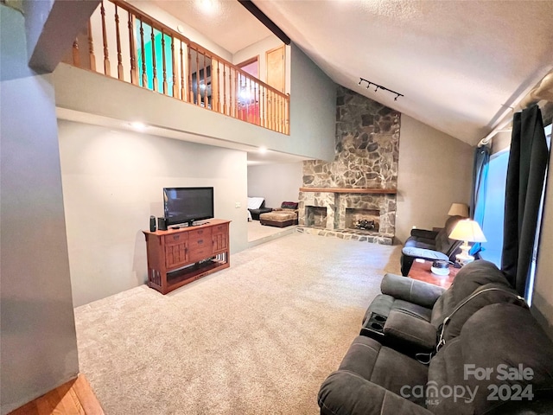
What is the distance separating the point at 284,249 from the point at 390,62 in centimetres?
383

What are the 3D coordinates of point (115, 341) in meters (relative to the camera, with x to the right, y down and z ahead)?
(-1.50, 1.25, 2.16)

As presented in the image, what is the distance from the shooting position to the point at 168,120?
272 centimetres

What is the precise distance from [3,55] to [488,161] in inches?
209

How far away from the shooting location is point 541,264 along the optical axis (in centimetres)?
143

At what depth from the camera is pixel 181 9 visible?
4434 millimetres

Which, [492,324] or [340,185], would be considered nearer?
[492,324]

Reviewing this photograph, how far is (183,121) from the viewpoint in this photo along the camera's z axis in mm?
2873

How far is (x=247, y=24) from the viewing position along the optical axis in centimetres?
495

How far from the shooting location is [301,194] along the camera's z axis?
7.21 meters

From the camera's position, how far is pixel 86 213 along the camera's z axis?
2.77 m

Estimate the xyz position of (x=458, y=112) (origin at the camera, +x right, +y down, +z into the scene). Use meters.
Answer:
(2.44, -1.27, 3.11)

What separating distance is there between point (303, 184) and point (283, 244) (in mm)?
2439

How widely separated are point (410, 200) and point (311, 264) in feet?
11.1

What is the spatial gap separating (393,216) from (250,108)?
14.6 feet

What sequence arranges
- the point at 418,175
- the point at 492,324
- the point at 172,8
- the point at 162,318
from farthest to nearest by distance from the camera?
the point at 418,175, the point at 172,8, the point at 162,318, the point at 492,324

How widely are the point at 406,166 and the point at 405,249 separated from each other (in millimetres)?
2981

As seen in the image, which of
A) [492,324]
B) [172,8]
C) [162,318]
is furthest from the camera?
[172,8]

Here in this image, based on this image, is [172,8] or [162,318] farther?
[172,8]

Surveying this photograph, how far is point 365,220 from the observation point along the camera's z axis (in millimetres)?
6621

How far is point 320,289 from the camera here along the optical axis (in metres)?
3.28

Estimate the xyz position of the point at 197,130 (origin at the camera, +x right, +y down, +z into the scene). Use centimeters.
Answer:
(-103, -100, 304)

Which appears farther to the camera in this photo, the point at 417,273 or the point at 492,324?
the point at 417,273
